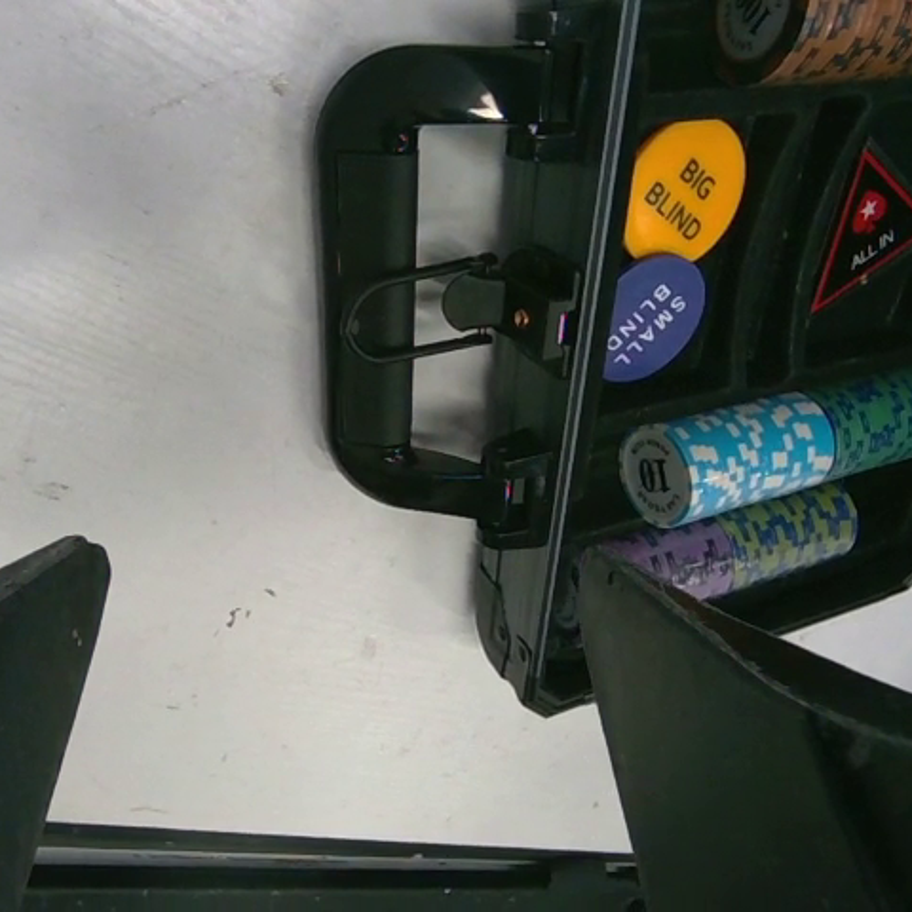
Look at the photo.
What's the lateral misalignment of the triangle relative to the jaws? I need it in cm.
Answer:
19.5 centimetres right
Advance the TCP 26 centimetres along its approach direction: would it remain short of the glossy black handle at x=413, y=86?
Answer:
no
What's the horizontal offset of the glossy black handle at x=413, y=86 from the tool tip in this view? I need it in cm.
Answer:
1.5 centimetres right
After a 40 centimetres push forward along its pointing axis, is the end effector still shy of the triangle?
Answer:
no
